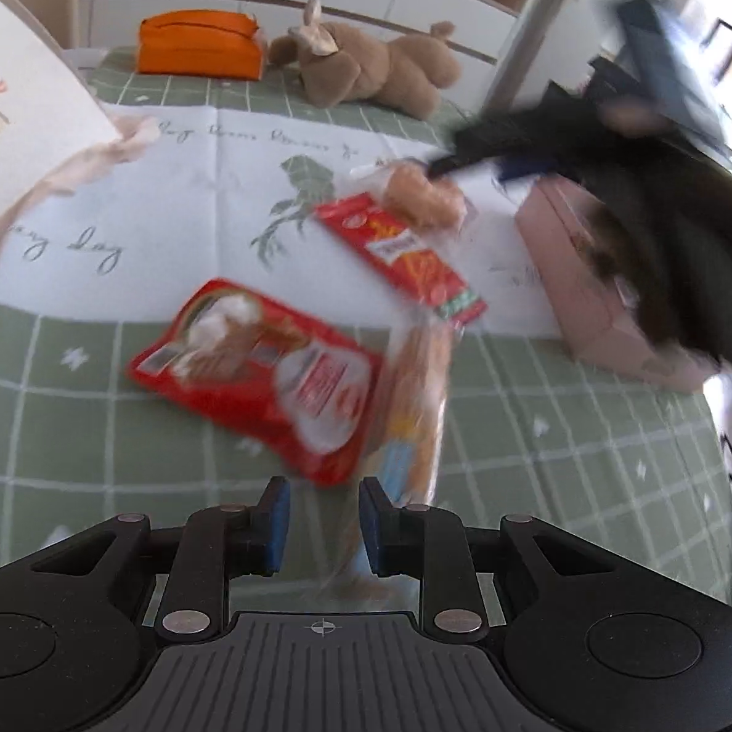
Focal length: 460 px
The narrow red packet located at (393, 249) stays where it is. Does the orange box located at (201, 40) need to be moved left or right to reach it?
Right
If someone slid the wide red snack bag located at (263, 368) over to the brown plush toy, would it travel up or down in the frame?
Up
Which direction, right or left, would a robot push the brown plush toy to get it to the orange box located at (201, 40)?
Left
